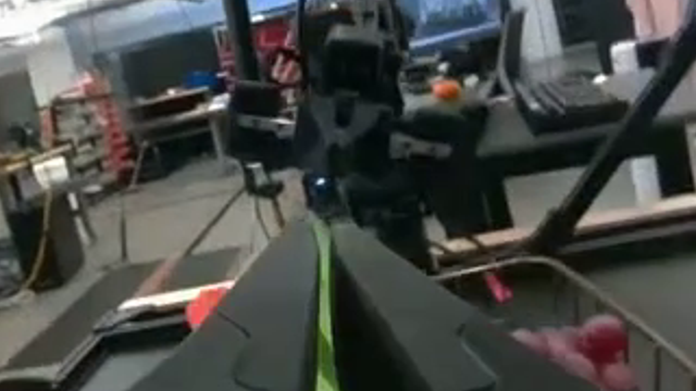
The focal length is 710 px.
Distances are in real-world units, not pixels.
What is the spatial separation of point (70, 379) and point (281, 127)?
1.048 feet

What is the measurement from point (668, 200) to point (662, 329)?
0.785 ft

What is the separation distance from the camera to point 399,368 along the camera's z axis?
0.236 ft

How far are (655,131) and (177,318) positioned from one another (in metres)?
0.54

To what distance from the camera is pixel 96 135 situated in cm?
443.1

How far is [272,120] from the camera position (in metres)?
0.54

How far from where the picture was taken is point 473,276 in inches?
24.77

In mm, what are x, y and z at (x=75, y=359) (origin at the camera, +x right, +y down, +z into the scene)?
(-262, 158, 663)

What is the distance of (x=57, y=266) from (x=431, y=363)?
388.1cm

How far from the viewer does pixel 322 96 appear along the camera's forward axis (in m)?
0.52

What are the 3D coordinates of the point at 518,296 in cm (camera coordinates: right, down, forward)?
(12.9, 7.7, 57.4)

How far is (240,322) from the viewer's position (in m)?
0.07

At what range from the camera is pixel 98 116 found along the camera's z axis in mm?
4423

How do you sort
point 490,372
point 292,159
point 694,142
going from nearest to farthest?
point 490,372
point 292,159
point 694,142

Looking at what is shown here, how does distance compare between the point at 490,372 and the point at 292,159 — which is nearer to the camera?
the point at 490,372

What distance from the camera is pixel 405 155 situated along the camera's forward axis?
1.755 ft

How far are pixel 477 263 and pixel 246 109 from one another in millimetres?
250

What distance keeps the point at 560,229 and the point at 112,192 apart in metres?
4.22

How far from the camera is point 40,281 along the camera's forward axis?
352.1 centimetres

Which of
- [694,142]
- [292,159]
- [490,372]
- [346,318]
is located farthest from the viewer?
[694,142]

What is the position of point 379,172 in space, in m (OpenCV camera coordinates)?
(0.021, -0.017, 0.526)
